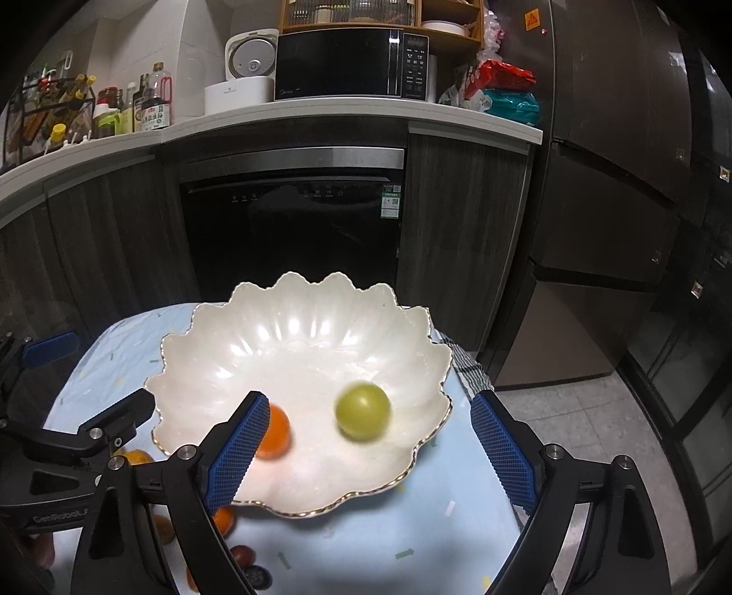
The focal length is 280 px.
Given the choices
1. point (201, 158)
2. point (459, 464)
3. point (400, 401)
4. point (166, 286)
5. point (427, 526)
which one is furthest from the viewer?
point (166, 286)

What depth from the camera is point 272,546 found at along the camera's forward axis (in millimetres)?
151

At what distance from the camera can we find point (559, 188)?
52.0 centimetres

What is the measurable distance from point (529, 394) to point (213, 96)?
1.50 m

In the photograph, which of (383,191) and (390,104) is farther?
(383,191)

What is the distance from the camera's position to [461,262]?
73.2 cm

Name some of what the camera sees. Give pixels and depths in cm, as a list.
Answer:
- orange (277, 433): 20.1 cm
- white scalloped bowl (293, 339): 33.6 cm
- checked cloth (471, 366): 32.1 cm
- green fruit (363, 412): 21.1 cm

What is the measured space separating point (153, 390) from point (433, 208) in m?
0.66

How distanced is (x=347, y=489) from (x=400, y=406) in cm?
10.2

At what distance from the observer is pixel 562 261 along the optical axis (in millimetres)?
619

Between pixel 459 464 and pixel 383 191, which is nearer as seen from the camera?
pixel 459 464

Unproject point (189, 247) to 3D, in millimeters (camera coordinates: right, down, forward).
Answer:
(-519, -191, 671)

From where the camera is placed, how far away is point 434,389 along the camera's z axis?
0.743 feet

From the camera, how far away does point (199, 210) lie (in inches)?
24.10

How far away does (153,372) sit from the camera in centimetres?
27.7

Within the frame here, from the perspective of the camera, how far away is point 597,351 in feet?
2.64

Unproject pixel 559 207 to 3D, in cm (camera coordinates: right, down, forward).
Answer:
(46.6, -26.4, 54.1)

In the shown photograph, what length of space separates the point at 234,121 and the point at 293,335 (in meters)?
0.52
